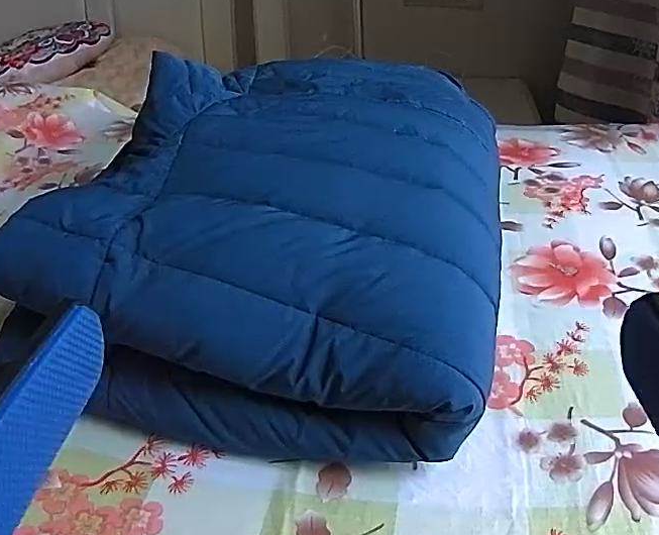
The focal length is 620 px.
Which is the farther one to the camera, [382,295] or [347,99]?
[347,99]

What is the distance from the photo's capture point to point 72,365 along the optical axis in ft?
0.335

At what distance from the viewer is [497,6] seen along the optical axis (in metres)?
1.300

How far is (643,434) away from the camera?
0.248 m

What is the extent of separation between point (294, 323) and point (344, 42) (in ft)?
4.210

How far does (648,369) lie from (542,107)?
4.227ft

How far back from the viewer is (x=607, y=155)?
54.0cm

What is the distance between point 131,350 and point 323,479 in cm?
9.3

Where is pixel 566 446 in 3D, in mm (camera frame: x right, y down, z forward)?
(99, 81, 251)

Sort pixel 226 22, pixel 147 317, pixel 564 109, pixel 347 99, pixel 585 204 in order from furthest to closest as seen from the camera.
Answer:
pixel 226 22
pixel 564 109
pixel 585 204
pixel 347 99
pixel 147 317

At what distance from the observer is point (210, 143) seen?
0.995ft

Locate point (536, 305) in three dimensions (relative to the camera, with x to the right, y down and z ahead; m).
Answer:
(0.117, 0.025, 0.345)

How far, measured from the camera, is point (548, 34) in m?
1.311

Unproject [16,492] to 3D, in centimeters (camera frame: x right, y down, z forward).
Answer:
(-4.5, 3.5, 7.9)

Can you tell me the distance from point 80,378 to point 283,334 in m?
0.124

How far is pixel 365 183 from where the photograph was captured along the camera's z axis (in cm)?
27.5

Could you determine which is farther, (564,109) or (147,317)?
(564,109)

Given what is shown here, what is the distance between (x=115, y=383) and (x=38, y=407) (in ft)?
0.572

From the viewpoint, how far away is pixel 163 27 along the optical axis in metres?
1.407

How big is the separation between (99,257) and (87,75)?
1078 mm

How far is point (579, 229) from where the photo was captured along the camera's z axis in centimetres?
42.0

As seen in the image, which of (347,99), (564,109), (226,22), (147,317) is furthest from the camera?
(226,22)
